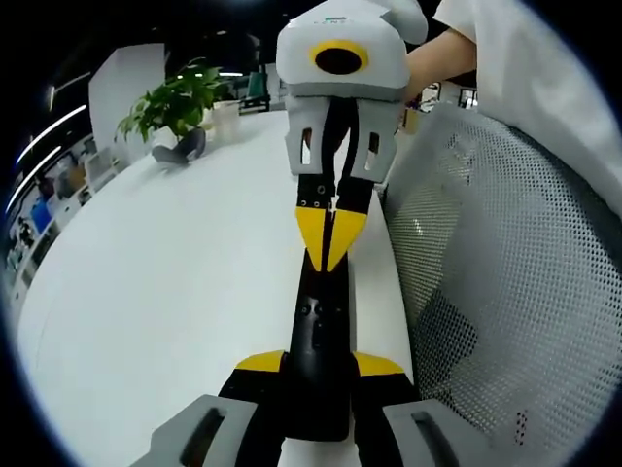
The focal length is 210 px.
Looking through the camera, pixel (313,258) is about 15.5 centimetres away.
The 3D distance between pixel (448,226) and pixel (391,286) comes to 8.3 centimetres.
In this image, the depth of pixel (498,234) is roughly 11.7 centimetres.
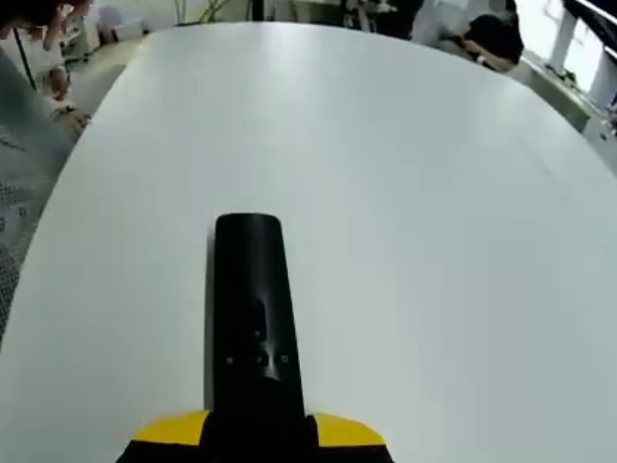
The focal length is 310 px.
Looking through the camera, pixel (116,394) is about 10.8 centimetres away.
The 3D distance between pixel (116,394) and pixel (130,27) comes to 435.8 centimetres.
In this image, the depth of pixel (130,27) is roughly 282.3 centimetres.
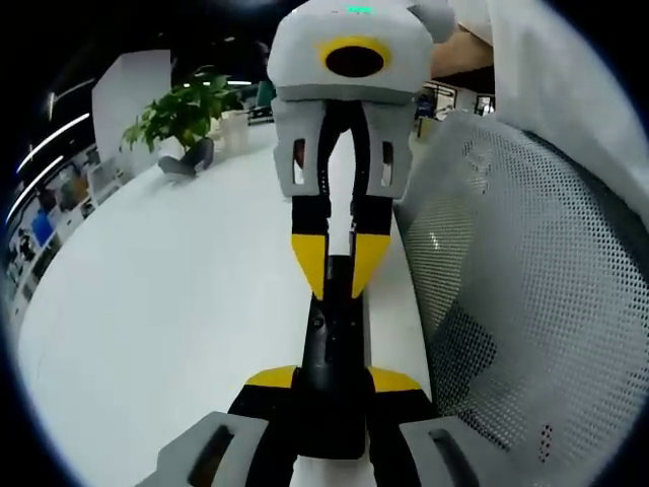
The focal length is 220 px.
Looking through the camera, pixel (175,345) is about 13.2 centimetres away.
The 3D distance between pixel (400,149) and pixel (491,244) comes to 11.0 centimetres.
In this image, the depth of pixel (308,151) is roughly 11.5 centimetres.
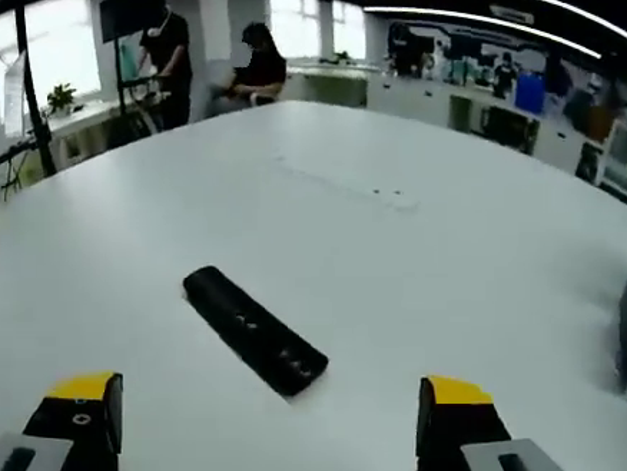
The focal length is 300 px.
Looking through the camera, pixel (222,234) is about 34.6 centimetres away.
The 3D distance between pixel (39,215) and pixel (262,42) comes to 198.5 centimetres.
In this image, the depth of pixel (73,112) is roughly 185.4 centimetres.
